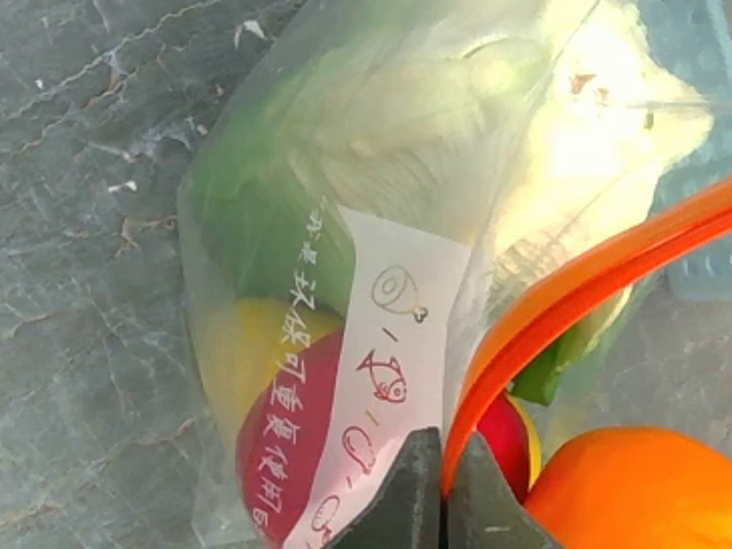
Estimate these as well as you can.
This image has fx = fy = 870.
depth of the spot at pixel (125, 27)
That's 31.3 centimeters.
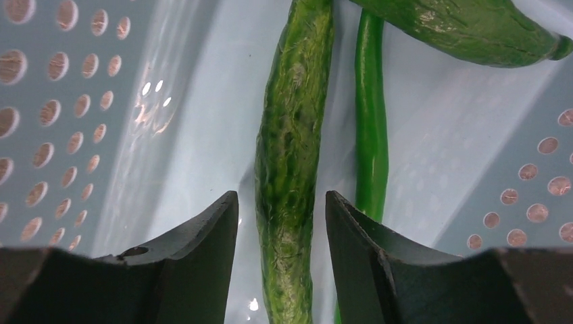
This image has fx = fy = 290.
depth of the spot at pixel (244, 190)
That's 16.1 centimeters.
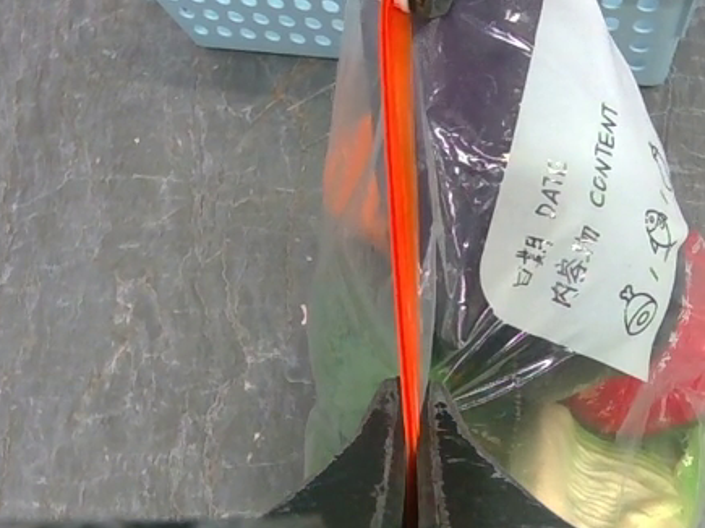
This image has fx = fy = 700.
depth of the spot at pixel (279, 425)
That's 34.7 centimeters.
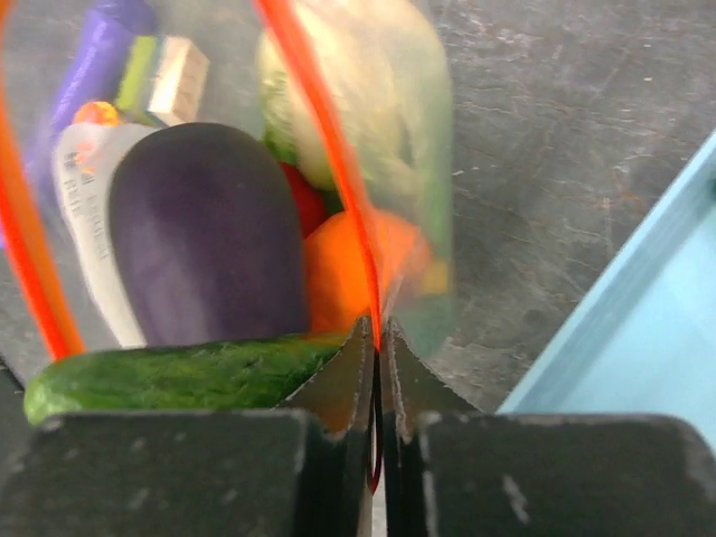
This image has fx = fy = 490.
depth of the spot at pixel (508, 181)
That's 33.6 centimeters.
